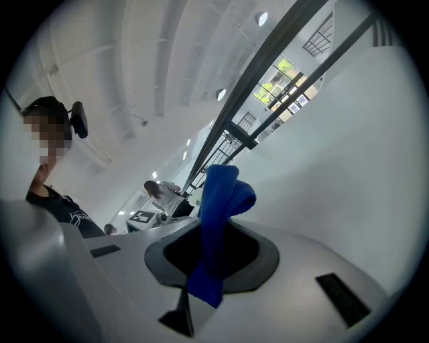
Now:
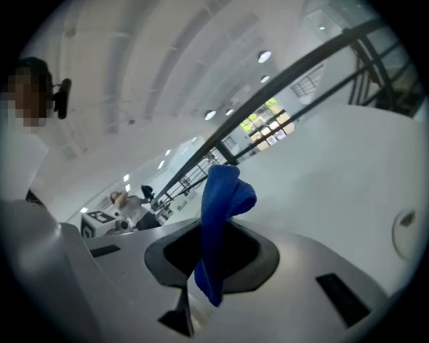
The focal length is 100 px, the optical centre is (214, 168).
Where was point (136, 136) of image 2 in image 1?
[154, 134]
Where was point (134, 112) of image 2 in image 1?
[144, 113]
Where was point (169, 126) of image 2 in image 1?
[183, 117]
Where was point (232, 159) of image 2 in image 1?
[248, 140]
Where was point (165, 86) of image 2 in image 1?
[167, 79]
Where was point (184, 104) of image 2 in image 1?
[192, 90]
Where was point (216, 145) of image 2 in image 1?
[225, 128]
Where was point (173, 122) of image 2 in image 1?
[186, 112]
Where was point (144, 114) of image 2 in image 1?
[155, 112]
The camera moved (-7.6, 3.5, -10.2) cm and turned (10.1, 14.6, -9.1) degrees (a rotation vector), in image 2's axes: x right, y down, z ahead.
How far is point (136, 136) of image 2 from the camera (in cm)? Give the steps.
Match in image 1: (154, 134)
Lens distortion: too large to triangulate
Depth ≈ 322.5 cm
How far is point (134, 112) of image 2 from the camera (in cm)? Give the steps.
Match in image 1: (144, 113)
Lens distortion: too large to triangulate
Depth ≈ 276.1 cm
